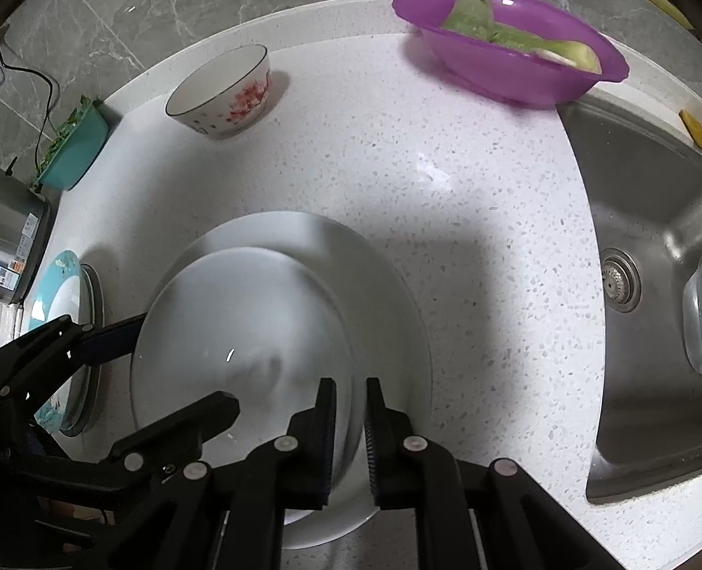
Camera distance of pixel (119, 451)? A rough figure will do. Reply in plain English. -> Pixel (119, 451) sits 7 cm from the camera.
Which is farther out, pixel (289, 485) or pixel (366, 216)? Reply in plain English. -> In terms of distance to the camera, between pixel (289, 485) and pixel (366, 216) the larger belongs to pixel (366, 216).
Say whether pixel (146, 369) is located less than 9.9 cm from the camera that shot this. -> nope
